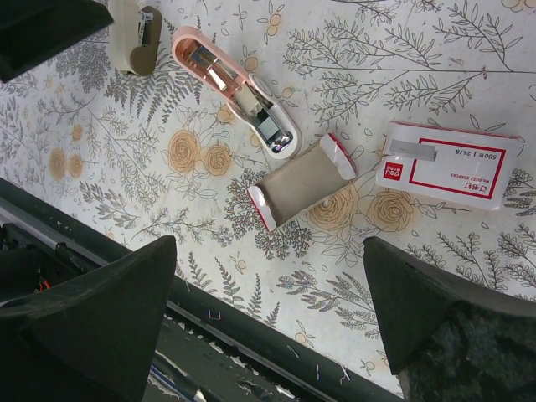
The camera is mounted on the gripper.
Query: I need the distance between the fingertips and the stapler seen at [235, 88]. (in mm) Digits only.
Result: 141
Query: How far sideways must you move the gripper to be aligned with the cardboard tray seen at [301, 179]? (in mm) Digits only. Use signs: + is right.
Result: 23
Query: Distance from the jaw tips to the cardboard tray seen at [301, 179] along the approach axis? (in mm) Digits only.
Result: 86
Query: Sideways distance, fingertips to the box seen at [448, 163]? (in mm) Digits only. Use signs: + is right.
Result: 99
